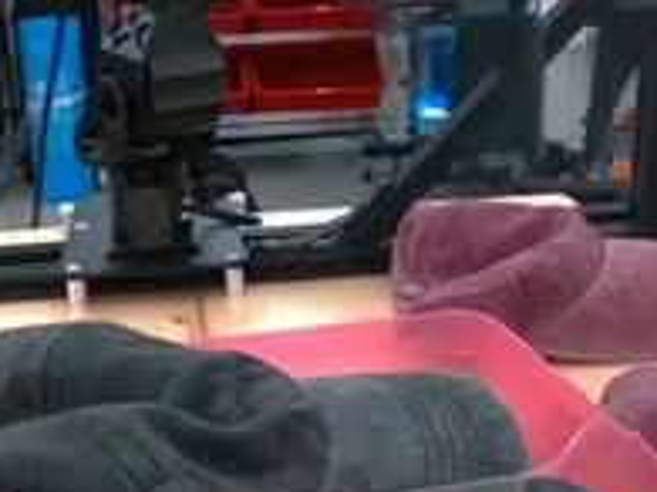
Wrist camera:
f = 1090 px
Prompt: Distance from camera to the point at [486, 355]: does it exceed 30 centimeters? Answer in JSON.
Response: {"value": true}

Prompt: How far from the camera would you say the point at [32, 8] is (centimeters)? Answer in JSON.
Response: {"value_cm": 406}

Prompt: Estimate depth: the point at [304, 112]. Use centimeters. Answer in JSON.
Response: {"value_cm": 424}

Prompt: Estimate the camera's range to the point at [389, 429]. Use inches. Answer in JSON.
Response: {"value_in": 15}

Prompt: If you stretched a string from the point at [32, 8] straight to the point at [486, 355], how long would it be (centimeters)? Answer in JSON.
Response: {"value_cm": 387}

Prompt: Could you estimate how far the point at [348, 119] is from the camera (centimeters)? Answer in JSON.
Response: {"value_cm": 424}

